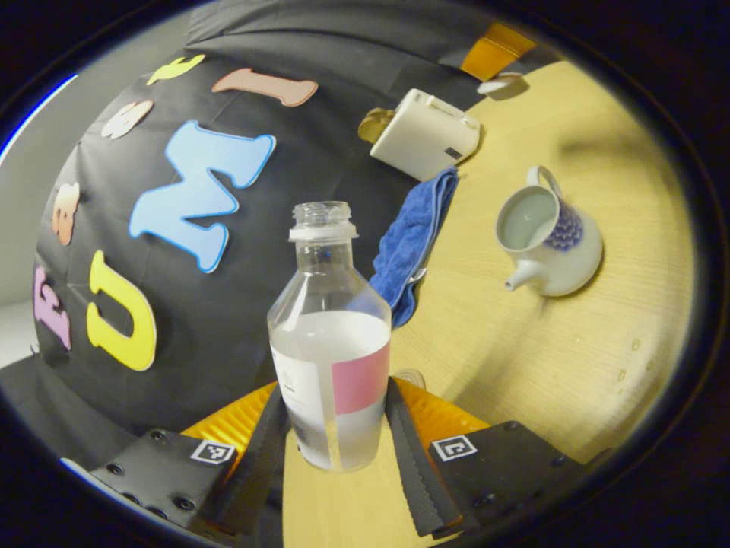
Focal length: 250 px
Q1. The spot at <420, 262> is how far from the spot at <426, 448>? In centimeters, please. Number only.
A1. 36.0

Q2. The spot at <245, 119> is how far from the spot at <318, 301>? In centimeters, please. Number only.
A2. 64.3

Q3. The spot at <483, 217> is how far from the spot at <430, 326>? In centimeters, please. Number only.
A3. 20.3

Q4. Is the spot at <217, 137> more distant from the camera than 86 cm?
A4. No

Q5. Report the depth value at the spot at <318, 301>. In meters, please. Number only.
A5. 0.097

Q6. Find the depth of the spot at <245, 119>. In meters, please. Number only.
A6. 0.447

